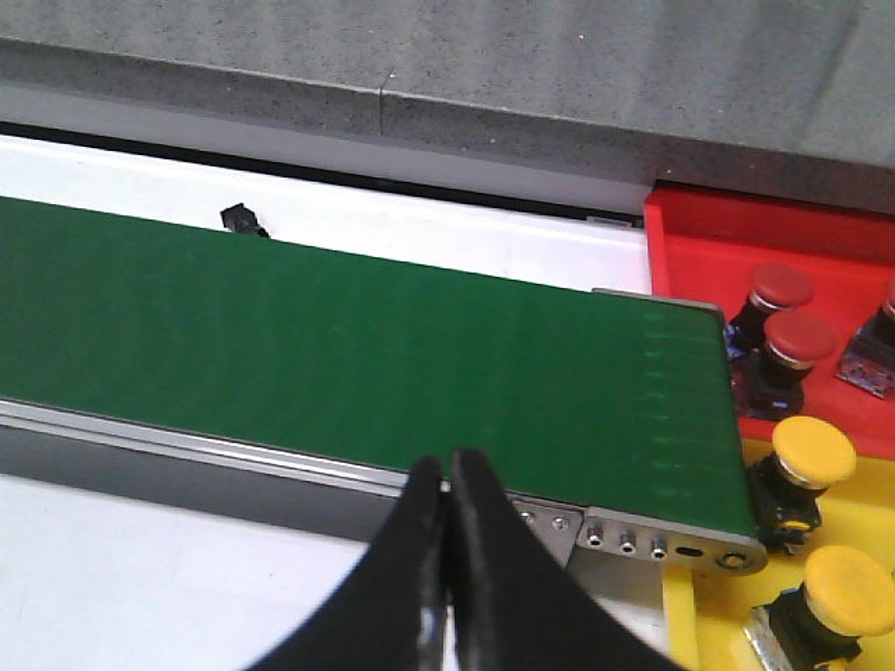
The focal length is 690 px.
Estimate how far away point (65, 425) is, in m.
0.333
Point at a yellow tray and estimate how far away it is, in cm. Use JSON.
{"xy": [706, 604], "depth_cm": 35.0}
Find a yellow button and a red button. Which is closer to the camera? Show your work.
Yellow button: pixel (849, 590), depth ~ 28.0 cm
Red button: pixel (778, 283), depth ~ 42.1 cm
Comparison: 28.0 < 42.1
Closer to the camera: yellow button
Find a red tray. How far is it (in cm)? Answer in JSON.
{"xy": [706, 236], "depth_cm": 57.1}
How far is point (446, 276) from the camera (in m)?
0.414
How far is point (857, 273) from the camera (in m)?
0.555
